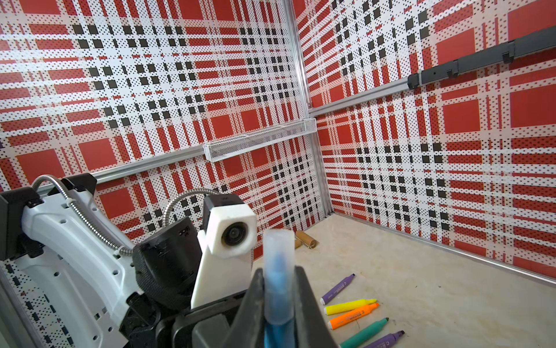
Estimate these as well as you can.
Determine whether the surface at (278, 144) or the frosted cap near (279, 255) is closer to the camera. Pretty sure it's the frosted cap near (279, 255).
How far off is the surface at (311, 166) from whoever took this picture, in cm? Maybe 93.5cm.
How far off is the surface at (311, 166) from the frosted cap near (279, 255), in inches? ~33.9in
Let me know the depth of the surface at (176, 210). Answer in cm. Estimated at 65.4cm.
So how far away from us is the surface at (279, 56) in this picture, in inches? Maybe 32.0in.
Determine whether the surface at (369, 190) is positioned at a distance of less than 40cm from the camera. no
